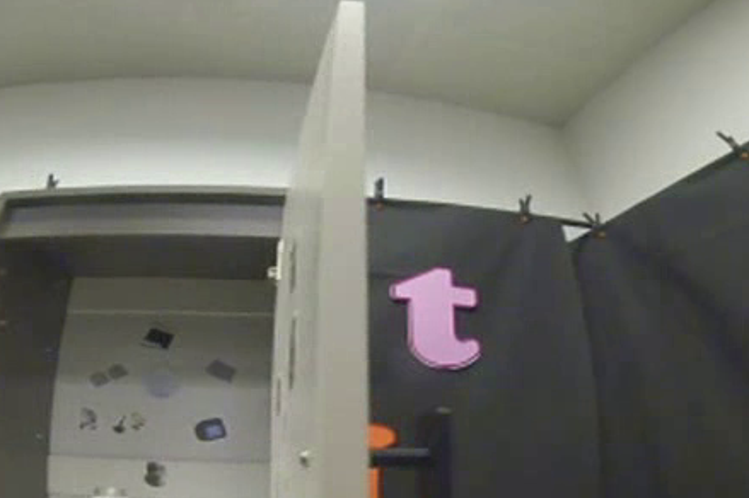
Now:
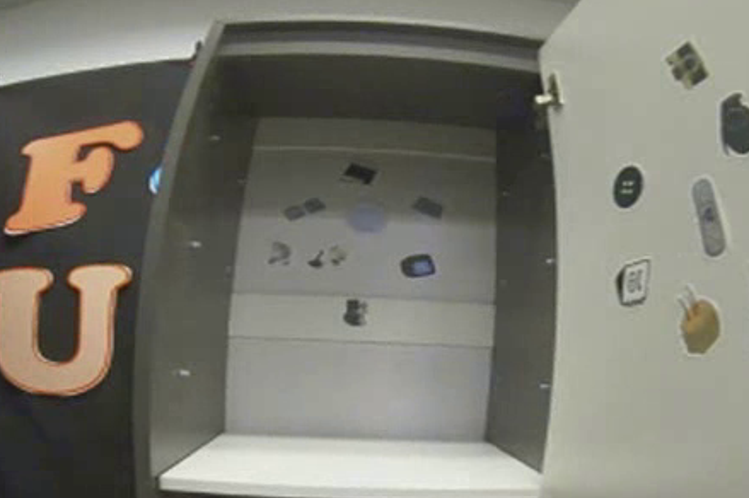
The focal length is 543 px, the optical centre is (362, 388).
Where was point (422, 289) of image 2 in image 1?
[213, 451]
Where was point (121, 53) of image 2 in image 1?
out of view
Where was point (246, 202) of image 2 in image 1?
[59, 366]
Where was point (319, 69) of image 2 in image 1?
[100, 247]
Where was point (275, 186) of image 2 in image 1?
[84, 351]
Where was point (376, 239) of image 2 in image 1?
[172, 404]
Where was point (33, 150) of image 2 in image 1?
out of view
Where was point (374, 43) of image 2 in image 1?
[137, 224]
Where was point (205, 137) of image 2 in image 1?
out of view
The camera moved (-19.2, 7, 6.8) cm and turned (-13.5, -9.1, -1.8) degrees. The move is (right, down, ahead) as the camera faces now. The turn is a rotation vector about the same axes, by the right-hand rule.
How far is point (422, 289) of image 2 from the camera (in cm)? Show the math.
Same point in image 1: (213, 451)
Lens distortion: too large to triangulate
Depth ≈ 83.2 cm
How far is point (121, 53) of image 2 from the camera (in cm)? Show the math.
Same point in image 1: out of view, so can't triangulate
Depth ≈ 92.9 cm
